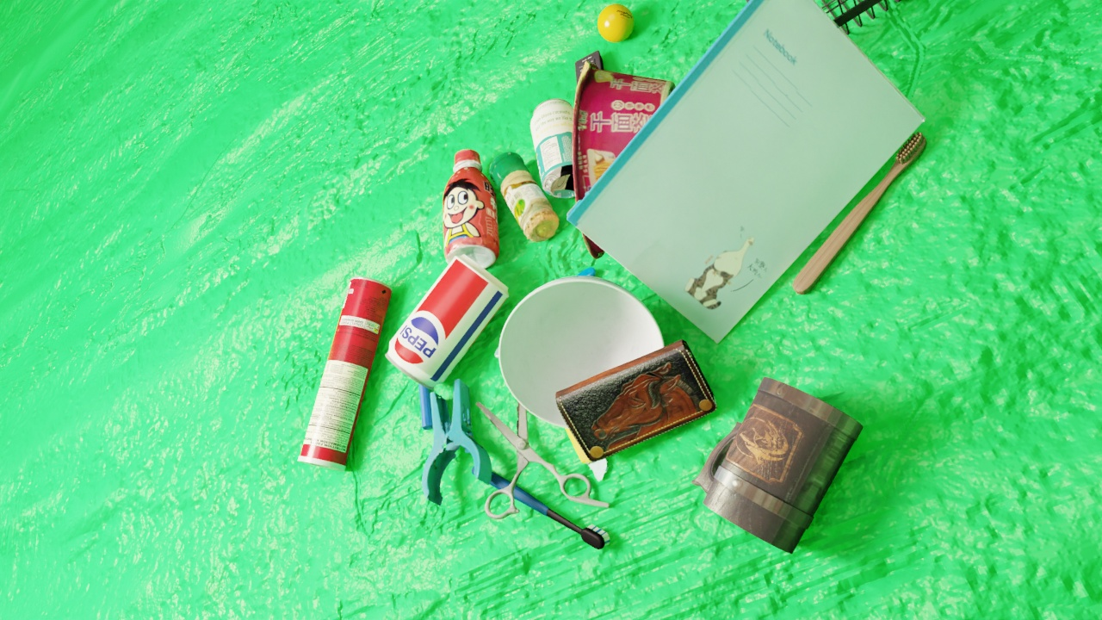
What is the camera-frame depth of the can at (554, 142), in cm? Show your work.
Edges: (552, 98), (554, 197)
Physical size parallel to the image plane ~ 10.5 cm
Apparent size = sqrt((554 - 552)**2 + (197 - 98)**2) = 99 px
Focal length ~ 790 px
Depth = focal length * physical size / apparent size = 790 * 10.5 / 99 = 83.8 cm
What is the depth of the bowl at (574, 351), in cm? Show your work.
Edges: (509, 391), (630, 293)
Physical size parallel to the image plane ~ 14.1 cm
Apparent size = sqrt((630 - 509)**2 + (391 - 293)**2) = 156 px
Depth = focal length * physical size / apparent size = 790 * 14.1 / 156 = 71.4 cm
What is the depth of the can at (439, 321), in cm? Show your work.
Edges: (485, 270), (406, 375)
Physical size parallel to the image plane ~ 13.7 cm
Apparent size = sqrt((485 - 406)**2 + (375 - 270)**2) = 131 px
Depth = focal length * physical size / apparent size = 790 * 13.7 / 131 = 82.6 cm
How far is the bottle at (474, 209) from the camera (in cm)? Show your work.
Edges: (472, 150), (477, 265)
Physical size parallel to the image plane ~ 12.8 cm
Apparent size = sqrt((477 - 472)**2 + (265 - 150)**2) = 115 px
Depth = focal length * physical size / apparent size = 790 * 12.8 / 115 = 87.9 cm
